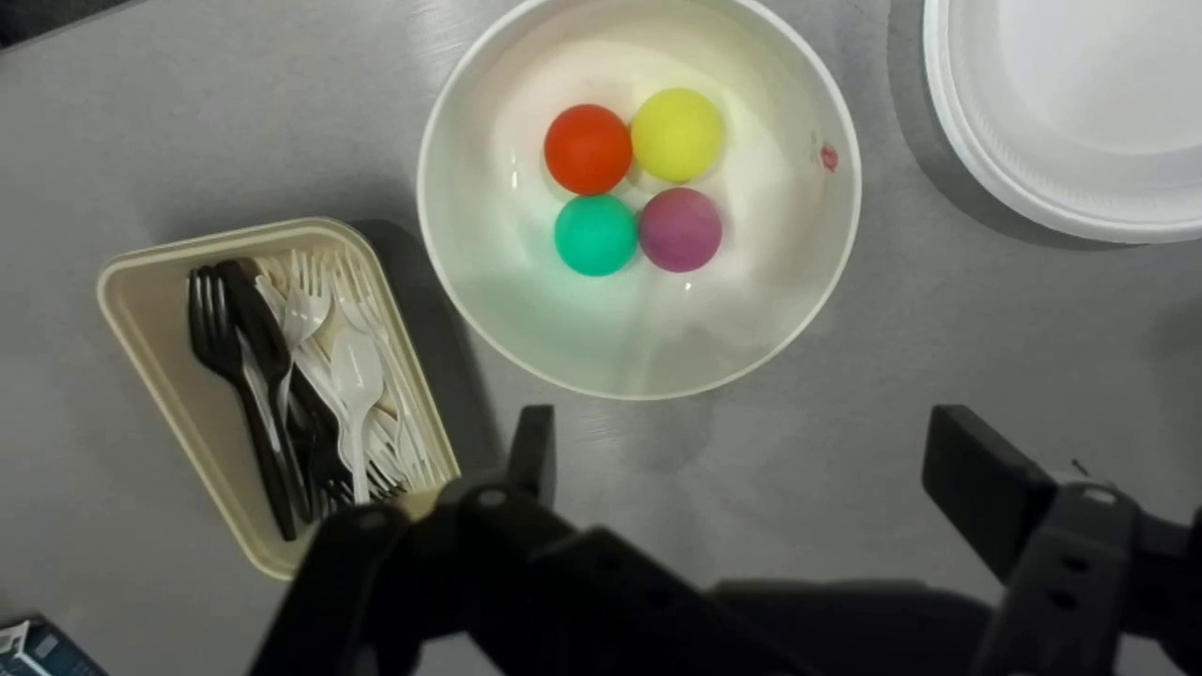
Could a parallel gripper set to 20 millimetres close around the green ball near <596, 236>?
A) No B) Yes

A)

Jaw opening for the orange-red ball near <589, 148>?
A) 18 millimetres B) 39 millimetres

B)

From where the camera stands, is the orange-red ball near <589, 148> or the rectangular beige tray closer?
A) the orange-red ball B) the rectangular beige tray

A)

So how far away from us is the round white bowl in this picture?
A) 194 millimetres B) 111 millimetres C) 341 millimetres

C)

